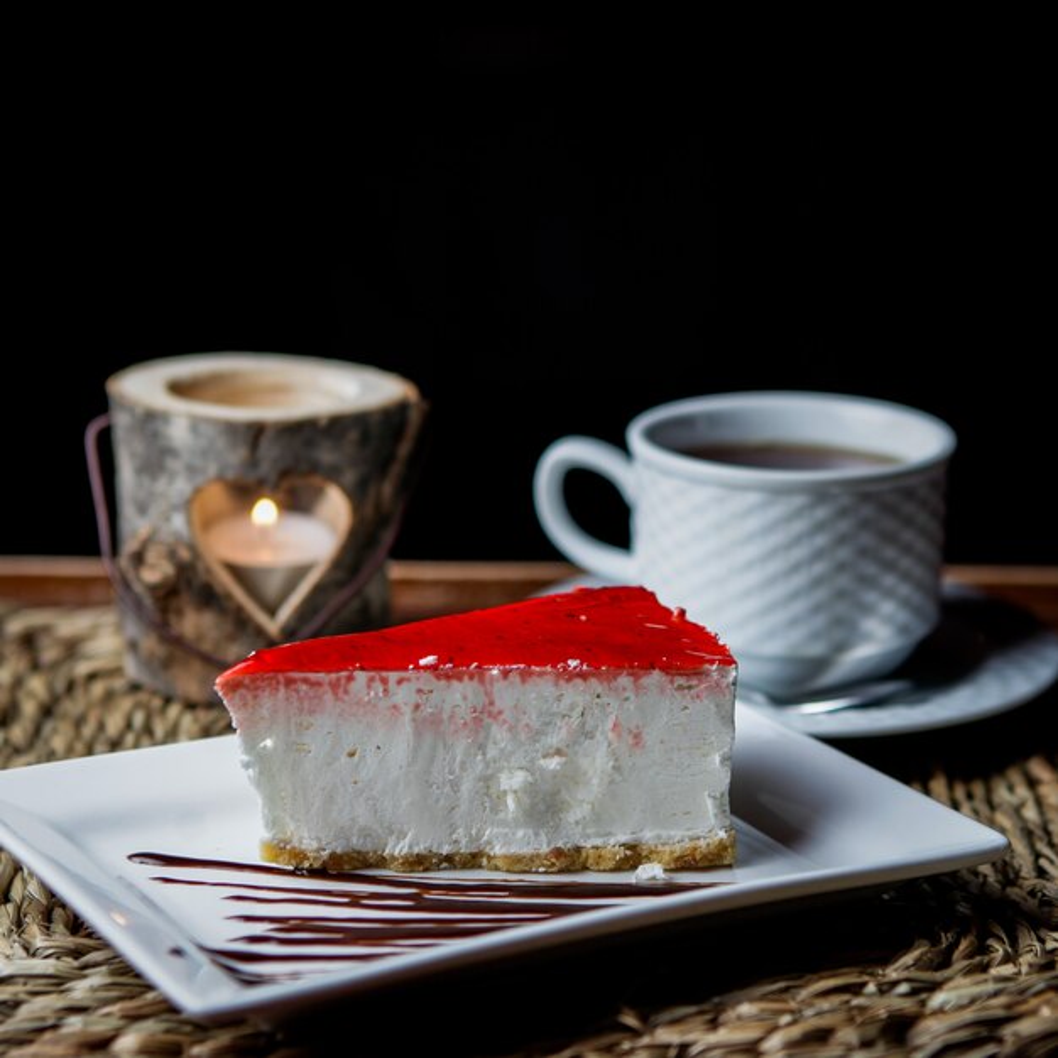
1. Looking at the picture, what's the actual width of the heart-shaped cutout? In centimeters, please. Write numbers in words.
five centimetres
2. What's the grasp width for the lit candle? In centimeters, please. Write numbers in words.
four centimetres
3. What width must the gripper clear to close on the slice of cheesecake? In centimeters, please. Write numbers in words.
six centimetres
4. how wide the white ceramic cup is? In centimeters, please. Write numbers in words.
eight centimetres
5. depth from camera for the heart-shaped cutout
In centimeters, please. Write numbers in words.
seventy-five centimetres
6. Which is the closer of the two, the slice of cheesecake or the lit candle?
the slice of cheesecake
7. Estimate the wooden candle holder's real width, not how big it looks in the image. In centimeters, please. Write numbers in words.
nine centimetres
